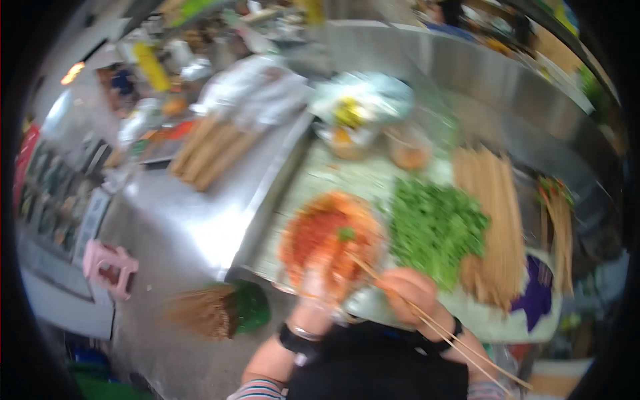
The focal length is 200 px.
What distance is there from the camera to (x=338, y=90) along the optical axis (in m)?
0.452

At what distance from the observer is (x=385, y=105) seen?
405 millimetres

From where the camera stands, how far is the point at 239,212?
0.478 meters

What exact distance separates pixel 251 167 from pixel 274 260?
9.11 inches

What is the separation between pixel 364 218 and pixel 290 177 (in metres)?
0.236

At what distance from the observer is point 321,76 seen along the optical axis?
489mm

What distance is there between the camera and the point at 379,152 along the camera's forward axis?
524 millimetres

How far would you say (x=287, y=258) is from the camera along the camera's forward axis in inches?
15.81

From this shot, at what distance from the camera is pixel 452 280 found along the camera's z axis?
35.3 centimetres

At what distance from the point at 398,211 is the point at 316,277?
0.248m

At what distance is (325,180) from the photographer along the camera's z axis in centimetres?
55.0

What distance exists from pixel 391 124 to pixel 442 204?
0.219 metres

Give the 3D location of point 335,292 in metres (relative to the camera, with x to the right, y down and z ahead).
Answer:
(0.019, 0.146, 0.307)

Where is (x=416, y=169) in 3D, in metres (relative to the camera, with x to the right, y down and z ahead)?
(0.247, -0.089, 0.501)

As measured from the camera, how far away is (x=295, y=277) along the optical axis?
1.224ft

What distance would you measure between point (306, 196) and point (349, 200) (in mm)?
133

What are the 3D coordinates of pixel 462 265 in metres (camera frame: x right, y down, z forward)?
(0.304, 0.137, 0.356)
